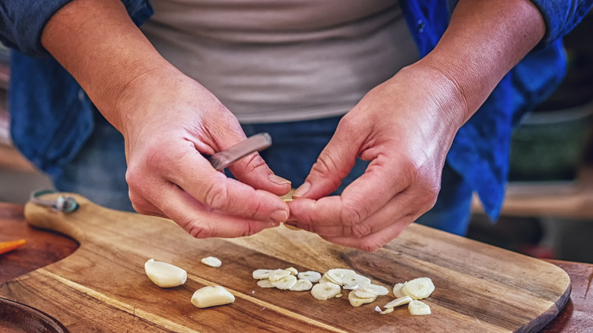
the spot at pixel (107, 139) z-depth = 775 millimeters
distance from the small paring knife seen at (240, 150) to the spot at pixel (431, 71) = 149 millimeters
depth reading for the peeled garlic clove seen at (211, 296) = 585 millimeters
3D dist the spot at pixel (430, 256) to the peeled garlic clove seen at (211, 296) = 168 millimeters
lens-to-small paring knife distance = 546 millimeters
